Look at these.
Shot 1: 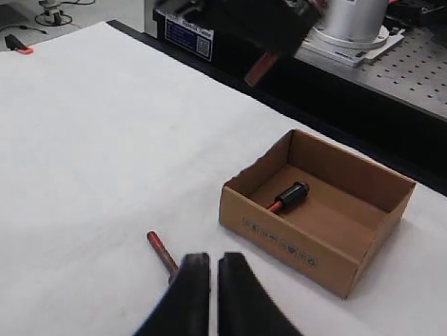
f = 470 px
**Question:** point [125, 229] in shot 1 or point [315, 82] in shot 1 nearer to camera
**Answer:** point [125, 229] in shot 1

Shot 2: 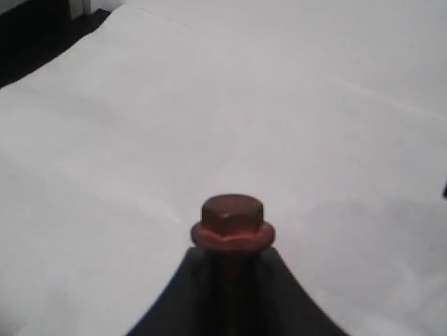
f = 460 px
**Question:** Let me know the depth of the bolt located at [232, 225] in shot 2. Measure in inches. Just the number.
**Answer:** 4.2

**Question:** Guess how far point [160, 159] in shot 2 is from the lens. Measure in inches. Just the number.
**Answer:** 21.8

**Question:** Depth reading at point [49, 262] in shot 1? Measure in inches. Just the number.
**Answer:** 17.4

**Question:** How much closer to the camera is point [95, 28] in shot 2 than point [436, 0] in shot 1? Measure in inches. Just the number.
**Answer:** 4.9

